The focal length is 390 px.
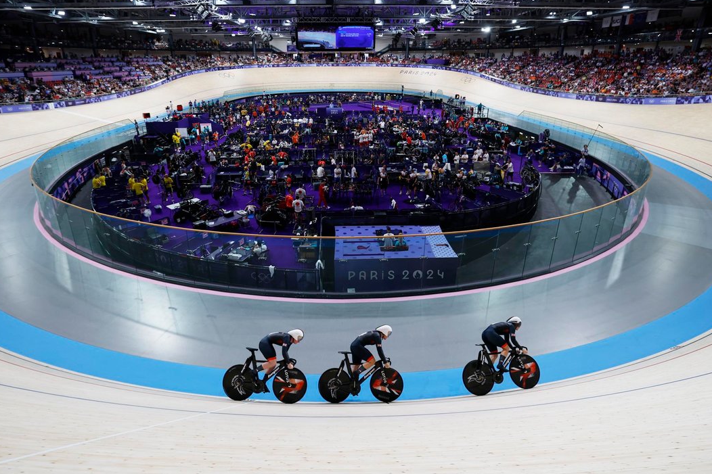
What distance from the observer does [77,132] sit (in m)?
22.5

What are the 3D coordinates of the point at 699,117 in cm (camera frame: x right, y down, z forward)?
(1747, -610, 1994)

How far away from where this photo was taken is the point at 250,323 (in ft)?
25.0

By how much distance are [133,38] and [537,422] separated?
64653 mm

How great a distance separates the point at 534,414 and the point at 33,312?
9.11 m

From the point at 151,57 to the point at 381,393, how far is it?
5660 centimetres

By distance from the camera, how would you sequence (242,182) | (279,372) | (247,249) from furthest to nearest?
1. (242,182)
2. (247,249)
3. (279,372)

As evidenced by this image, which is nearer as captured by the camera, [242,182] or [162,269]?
[162,269]

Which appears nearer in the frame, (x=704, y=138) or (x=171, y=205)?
(x=171, y=205)

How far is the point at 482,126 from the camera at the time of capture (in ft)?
82.7

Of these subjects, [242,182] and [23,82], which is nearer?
[242,182]

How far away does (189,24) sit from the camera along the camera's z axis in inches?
1742

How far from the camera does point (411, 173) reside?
52.5 ft

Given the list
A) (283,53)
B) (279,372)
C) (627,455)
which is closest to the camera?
(627,455)

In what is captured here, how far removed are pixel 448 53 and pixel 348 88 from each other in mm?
18135

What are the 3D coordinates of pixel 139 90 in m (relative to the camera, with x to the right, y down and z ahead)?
(-18.02, -12.15, 32.73)

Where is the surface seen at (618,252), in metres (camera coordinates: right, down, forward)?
(6.70, 0.39, 10.02)

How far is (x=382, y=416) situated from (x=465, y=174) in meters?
13.4

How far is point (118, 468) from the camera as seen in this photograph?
3073 mm

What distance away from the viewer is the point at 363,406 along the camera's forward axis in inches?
213

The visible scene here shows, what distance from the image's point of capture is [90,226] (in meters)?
9.35

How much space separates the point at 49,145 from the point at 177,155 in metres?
7.98

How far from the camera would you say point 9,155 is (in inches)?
726
